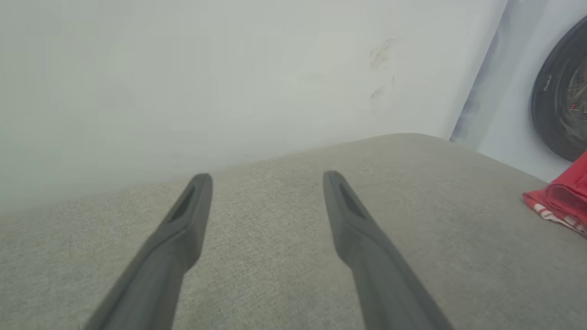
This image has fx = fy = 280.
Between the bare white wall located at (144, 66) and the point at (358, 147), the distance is 33 cm.
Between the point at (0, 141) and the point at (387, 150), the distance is 51 cm.
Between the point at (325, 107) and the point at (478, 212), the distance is 39 cm.
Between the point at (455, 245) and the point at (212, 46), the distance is 40 cm.
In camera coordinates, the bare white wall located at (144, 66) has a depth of 37 cm.
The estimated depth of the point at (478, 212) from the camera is 30 cm.
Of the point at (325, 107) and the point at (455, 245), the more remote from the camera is the point at (325, 107).
